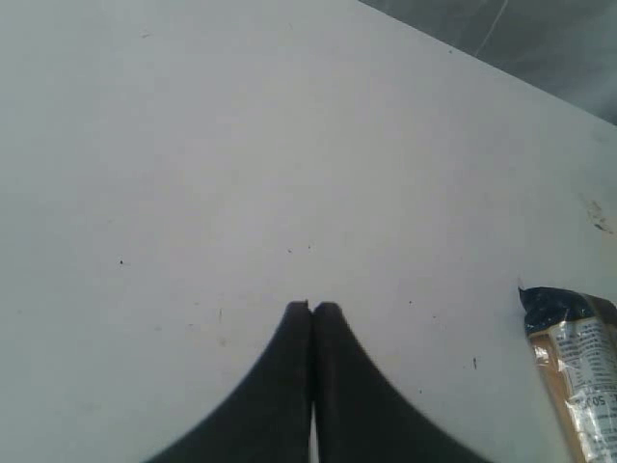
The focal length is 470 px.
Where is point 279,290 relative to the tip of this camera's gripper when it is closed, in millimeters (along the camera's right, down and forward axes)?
(-19, 18, 172)

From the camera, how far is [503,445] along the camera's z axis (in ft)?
0.90

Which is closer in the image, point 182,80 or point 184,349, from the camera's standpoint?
point 184,349

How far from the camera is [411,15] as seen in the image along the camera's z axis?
0.70m

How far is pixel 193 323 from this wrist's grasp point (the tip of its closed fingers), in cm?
15.6

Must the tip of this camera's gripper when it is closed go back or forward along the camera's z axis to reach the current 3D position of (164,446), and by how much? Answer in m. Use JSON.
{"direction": "forward", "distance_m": 0.096}

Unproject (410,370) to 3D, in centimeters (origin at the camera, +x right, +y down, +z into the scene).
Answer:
(6.2, 9.6, 28.5)

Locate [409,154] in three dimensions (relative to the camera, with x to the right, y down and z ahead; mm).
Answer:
(95, -51, 439)

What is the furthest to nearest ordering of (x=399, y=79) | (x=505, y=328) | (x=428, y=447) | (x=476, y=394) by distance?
(x=399, y=79)
(x=505, y=328)
(x=476, y=394)
(x=428, y=447)

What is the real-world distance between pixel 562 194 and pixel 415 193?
0.599 feet

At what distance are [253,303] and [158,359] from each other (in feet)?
0.20

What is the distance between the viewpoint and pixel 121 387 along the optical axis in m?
0.23

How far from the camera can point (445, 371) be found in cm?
29.4

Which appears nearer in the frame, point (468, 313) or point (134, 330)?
point (134, 330)

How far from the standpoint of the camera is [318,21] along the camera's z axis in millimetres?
559

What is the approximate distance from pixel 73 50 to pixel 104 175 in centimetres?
13.8

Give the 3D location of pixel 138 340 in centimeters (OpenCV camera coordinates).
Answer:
(-8.6, 6.6, 24.3)

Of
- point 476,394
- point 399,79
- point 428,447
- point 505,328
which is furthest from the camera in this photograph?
point 399,79

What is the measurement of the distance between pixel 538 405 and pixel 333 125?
26.6 cm

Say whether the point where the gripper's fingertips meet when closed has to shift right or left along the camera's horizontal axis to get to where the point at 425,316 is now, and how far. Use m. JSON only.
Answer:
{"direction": "right", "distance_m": 0.078}

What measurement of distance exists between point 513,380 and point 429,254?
10.0 cm

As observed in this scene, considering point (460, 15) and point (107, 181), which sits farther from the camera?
point (460, 15)

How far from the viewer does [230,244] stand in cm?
30.3

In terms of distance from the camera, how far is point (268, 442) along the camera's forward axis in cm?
6.3

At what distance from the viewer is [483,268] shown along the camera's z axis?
1.211 ft

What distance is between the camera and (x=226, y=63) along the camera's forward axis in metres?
0.44

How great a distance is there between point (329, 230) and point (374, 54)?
0.960ft
